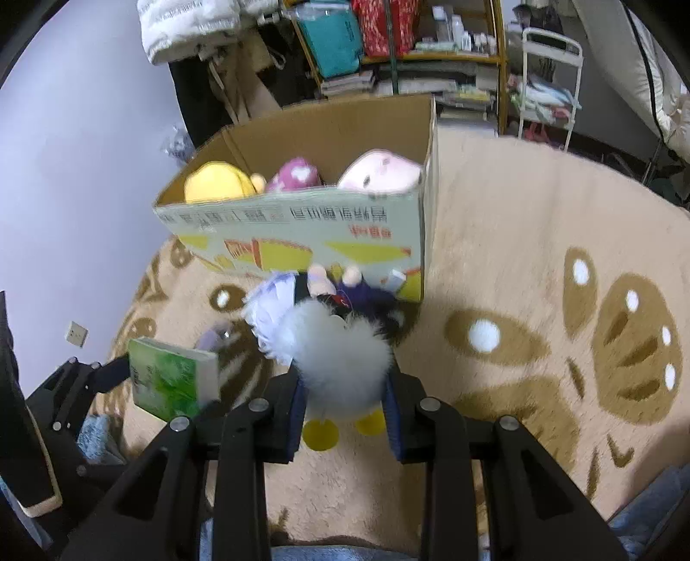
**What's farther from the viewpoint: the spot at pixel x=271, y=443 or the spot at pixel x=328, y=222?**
the spot at pixel x=328, y=222

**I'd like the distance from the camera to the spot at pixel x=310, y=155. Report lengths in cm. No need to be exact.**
Close to 27 centimetres.

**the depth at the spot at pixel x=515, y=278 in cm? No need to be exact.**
I'd estimate 20 centimetres.

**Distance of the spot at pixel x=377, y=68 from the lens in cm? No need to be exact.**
Maybe 71 centimetres.

